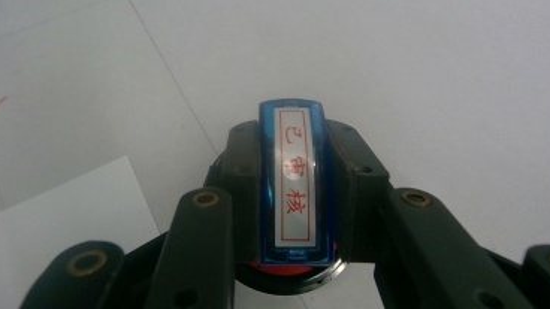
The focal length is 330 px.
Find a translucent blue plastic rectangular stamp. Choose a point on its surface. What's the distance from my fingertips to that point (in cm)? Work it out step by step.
Where the fingertips would meet: at (286, 148), depth ≈ 11.2 cm
Translucent blue plastic rectangular stamp: at (298, 241), depth ≈ 8.5 cm
Forward = object depth - fingertip depth = 8.5 - 11.2 = -2.7 cm
Right of the fingertips ≈ 0.1 cm
Down from the fingertips ≈ 2.3 cm
Straight-line distance = √(forward² + right² + down²) = √((-2.7)² + 0.1² + 2.3²) = 3.5 cm
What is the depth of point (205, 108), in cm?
16.6
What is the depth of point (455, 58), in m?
0.190
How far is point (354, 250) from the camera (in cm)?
7.7
